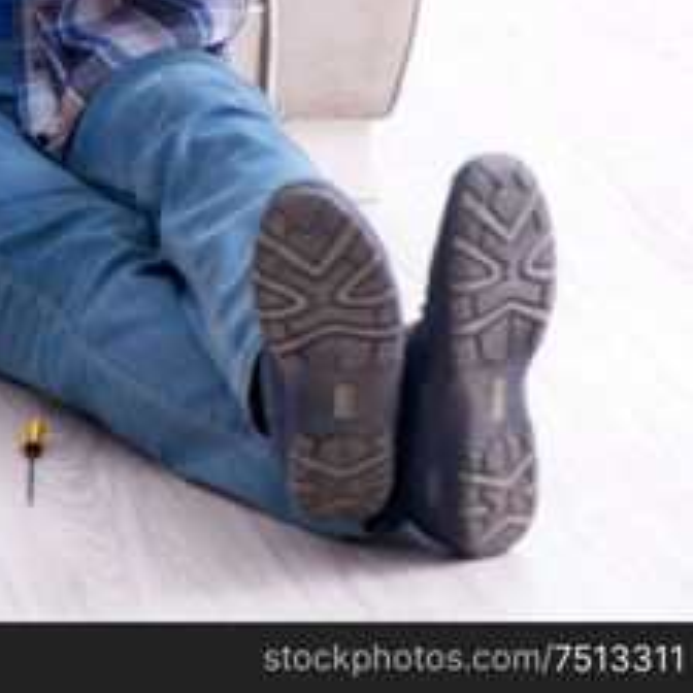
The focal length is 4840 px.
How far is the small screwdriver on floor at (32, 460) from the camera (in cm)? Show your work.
Edges: (33, 417), (33, 504)
Actual size ≈ 6.8 cm
Apparent size = 504 − 417 = 87 px
Distance from the camera = focal length × actual size ÷ apparent size = 4840 × 6.8 ÷ 87 = 378.3 cm
